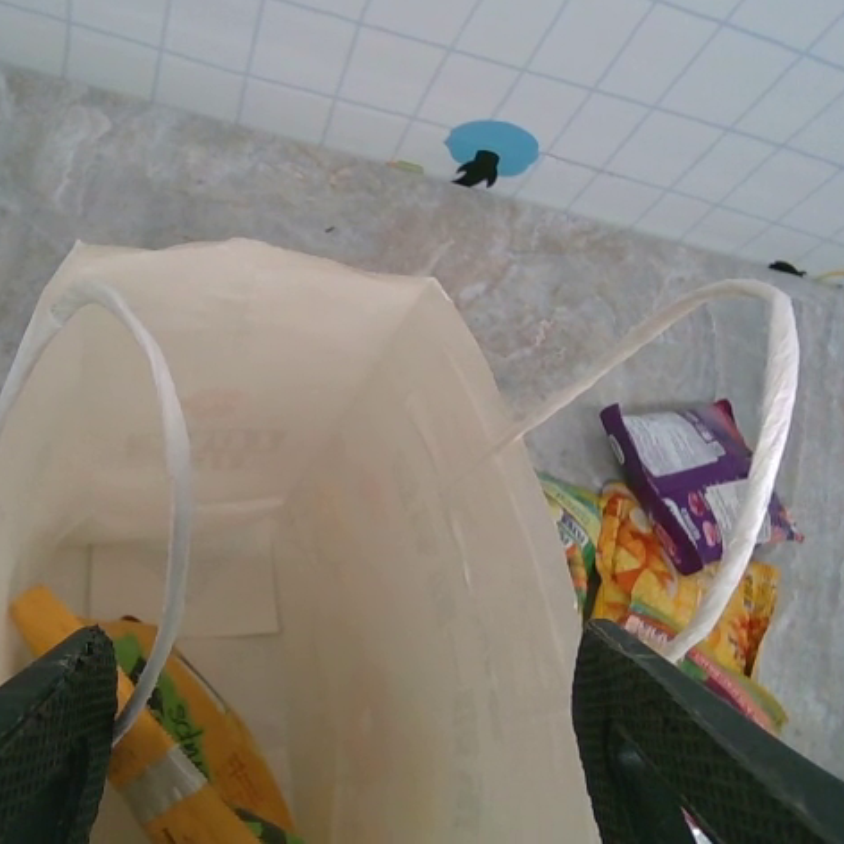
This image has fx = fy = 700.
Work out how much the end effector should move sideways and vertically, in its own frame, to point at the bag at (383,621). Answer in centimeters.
1.8 cm to the right, 14.2 cm down
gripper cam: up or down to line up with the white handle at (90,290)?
up
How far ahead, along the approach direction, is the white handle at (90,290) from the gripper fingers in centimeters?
11.8 cm
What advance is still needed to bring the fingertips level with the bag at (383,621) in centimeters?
15.7 cm
